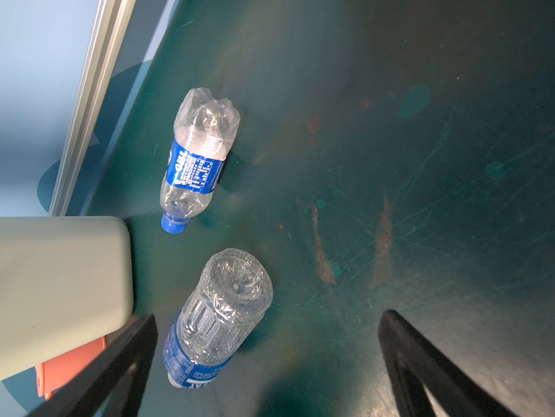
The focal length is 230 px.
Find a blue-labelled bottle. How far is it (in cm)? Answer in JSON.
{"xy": [207, 117], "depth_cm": 20.9}
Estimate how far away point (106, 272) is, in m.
0.402
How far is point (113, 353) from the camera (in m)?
0.071
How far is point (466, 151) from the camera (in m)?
0.124
